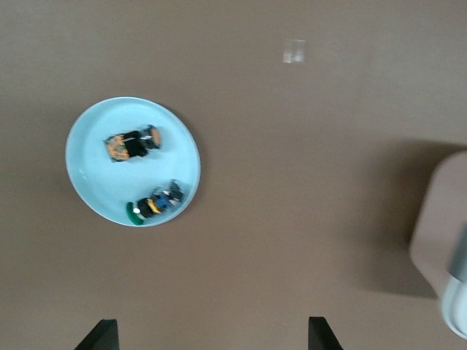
### For the gripper to line up with the blue plate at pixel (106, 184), what vertical move in the gripper frame is needed?
up 2.4 inches

### Compute the distance along the gripper's forward axis from the finger tips to the blue plate.
12.5 inches

### The blue plate: left or right of the hand?
left

